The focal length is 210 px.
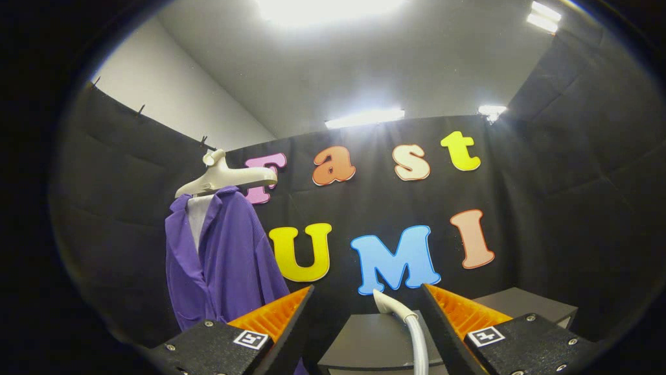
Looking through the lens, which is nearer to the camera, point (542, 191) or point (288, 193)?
point (542, 191)

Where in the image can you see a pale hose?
[418,357]

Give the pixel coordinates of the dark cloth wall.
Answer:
[562, 182]

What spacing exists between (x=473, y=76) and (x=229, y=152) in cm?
295.9

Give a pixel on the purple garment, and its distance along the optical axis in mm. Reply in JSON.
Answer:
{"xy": [231, 260], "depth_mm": 390}

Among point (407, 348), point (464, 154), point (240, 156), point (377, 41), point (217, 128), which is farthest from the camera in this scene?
point (217, 128)

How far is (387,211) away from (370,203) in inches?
3.78

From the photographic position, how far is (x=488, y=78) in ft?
6.318

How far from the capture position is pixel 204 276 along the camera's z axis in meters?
0.389

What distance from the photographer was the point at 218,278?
1.209 ft

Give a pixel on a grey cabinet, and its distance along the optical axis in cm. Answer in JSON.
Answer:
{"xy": [367, 344], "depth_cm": 34.0}

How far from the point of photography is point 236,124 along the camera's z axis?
8.357 ft

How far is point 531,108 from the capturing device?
0.565 meters

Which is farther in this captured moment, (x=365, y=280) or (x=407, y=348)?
(x=365, y=280)

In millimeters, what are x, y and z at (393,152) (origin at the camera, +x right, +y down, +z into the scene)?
(315, -218, 1079)

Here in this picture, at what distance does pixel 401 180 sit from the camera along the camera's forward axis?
0.982 metres

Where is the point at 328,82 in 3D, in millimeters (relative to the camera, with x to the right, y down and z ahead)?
(-117, -1553, 2457)

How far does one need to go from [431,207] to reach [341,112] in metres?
2.678

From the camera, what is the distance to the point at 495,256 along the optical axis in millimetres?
655

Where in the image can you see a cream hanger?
[228,176]

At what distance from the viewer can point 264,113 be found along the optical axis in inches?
118.48

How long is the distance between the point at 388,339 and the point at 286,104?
3188 millimetres
